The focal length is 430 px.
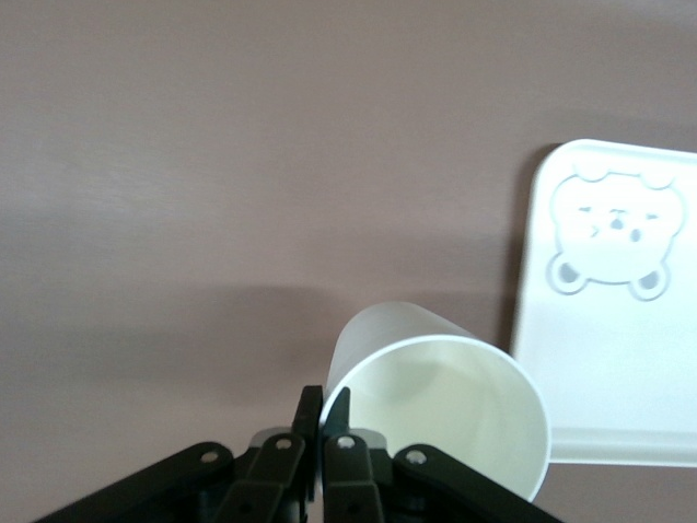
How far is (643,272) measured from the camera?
0.970ft

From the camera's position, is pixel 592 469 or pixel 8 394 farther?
pixel 592 469

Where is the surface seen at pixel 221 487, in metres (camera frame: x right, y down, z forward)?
(-0.033, 0.058, 0.107)

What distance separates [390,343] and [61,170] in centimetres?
23.7

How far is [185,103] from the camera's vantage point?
259mm

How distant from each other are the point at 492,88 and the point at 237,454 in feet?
0.967

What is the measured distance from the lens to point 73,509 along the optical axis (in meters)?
0.093

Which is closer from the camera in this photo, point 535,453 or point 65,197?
point 535,453

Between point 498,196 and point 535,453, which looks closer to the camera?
point 535,453

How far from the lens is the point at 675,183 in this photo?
292mm

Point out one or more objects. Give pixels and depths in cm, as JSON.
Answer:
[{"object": "white cup", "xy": [436, 404], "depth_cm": 20.3}]

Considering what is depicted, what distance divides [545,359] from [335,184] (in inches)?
7.34

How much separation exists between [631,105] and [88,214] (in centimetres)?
36.3

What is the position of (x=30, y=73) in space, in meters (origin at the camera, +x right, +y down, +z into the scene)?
(-0.187, -0.110, 0.249)

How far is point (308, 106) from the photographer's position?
0.267 m

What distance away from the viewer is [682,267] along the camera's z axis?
0.978 ft

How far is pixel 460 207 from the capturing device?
28.1cm

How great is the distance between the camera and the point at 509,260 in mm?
287
